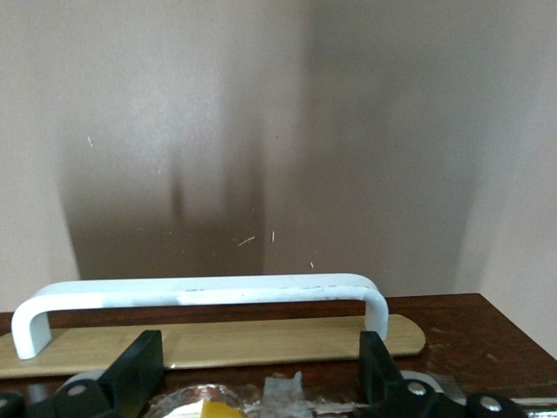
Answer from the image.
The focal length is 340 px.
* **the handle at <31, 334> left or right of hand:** left
